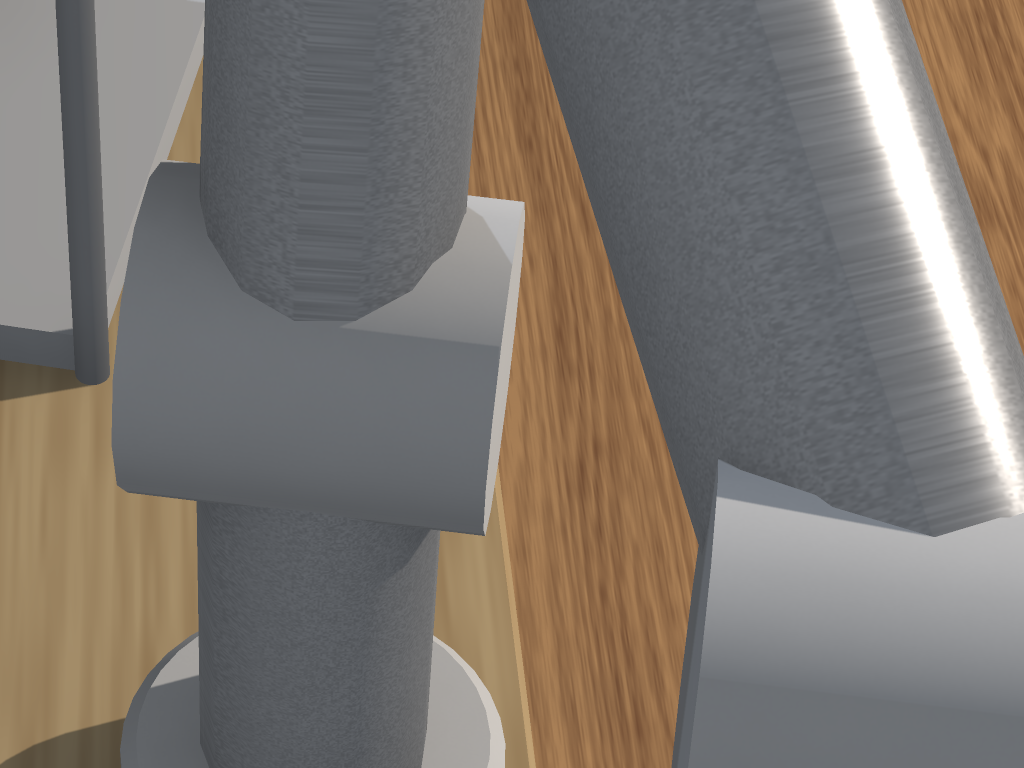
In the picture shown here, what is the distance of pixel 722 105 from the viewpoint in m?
0.456

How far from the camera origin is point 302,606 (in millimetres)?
684

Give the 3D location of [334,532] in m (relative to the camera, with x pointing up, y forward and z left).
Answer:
(-0.032, 0.668, 0.039)

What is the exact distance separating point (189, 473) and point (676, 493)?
117.5 cm

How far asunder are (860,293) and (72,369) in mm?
483

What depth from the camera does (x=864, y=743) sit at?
428 mm

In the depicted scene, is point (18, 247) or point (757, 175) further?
point (18, 247)

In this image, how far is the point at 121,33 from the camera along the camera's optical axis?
38.86 inches

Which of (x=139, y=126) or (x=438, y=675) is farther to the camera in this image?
(x=139, y=126)

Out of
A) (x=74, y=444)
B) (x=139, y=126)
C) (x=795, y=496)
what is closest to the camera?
(x=795, y=496)

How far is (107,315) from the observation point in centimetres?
88.0

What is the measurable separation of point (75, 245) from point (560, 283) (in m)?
1.089

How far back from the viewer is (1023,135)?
2067 mm

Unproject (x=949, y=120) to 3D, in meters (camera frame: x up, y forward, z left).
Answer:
(0.179, 2.074, -0.297)

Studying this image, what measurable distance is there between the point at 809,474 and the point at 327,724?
29.0cm

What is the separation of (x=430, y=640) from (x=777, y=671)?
303 millimetres

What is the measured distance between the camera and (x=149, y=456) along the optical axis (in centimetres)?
64.3

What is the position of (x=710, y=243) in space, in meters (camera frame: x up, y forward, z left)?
(0.021, 0.455, -0.030)

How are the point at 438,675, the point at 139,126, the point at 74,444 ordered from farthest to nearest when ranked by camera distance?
the point at 139,126, the point at 74,444, the point at 438,675

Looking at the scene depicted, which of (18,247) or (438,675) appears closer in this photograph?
(438,675)

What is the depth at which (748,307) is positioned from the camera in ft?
1.481

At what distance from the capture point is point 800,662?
429mm

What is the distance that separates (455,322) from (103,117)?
354 mm
